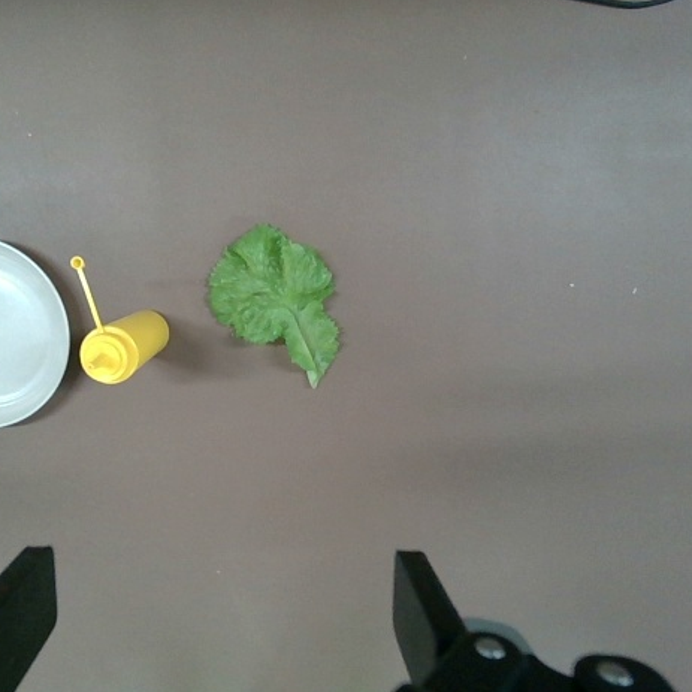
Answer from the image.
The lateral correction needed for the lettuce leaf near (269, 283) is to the right.
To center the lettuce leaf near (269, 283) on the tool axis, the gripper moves 1.6cm right and 8.1cm up.
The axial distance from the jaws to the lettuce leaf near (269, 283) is 42.5cm.
